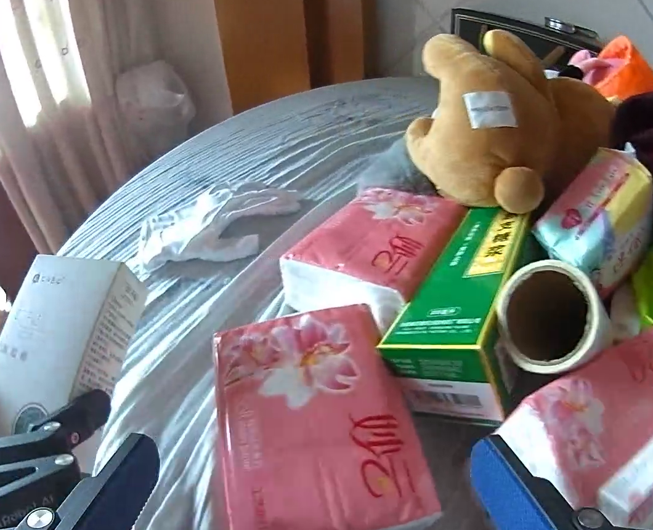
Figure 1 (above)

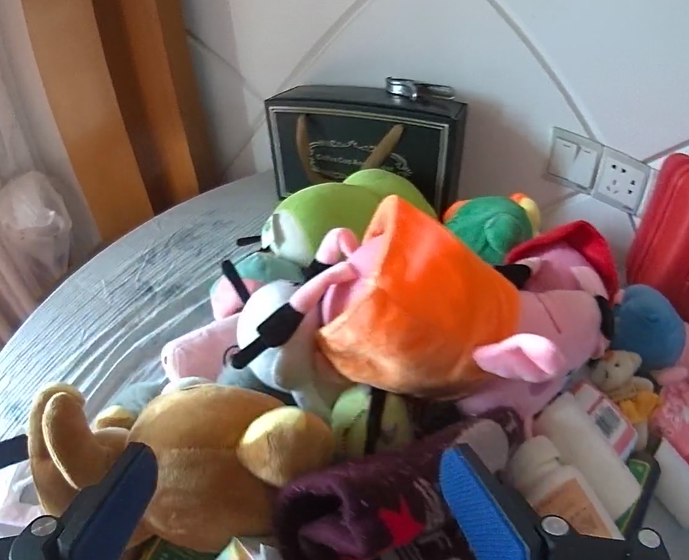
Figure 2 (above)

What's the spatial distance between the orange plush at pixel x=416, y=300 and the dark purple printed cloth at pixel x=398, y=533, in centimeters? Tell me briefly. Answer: Around 10.2 centimeters, point to point.
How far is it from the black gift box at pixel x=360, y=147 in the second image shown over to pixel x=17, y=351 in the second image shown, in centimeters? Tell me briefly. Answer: roughly 56.3 centimeters
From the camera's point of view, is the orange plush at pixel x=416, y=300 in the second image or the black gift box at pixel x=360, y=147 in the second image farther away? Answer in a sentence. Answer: The black gift box is further.
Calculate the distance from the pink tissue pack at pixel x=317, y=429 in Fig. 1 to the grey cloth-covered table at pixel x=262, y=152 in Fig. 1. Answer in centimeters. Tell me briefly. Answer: Looks like 38.8 centimeters.
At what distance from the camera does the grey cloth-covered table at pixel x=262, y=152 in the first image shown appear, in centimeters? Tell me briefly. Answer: Roughly 46.2 centimeters.
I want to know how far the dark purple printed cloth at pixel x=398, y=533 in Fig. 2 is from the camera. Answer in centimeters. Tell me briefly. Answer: Roughly 11.0 centimeters from the viewpoint.
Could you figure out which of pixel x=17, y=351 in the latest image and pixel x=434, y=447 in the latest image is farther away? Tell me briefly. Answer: Looks like pixel x=17, y=351 in the latest image.
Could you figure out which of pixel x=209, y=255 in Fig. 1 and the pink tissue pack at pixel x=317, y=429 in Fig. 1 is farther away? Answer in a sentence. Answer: Pixel x=209, y=255 in Fig. 1, it's more distant.
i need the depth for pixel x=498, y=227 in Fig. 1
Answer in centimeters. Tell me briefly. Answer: About 20.6 centimeters from the camera.
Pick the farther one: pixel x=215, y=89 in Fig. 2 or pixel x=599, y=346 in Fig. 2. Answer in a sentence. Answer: Pixel x=215, y=89 in Fig. 2 is more distant.
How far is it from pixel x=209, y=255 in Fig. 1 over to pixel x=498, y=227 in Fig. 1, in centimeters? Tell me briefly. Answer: Close to 21.9 centimeters.
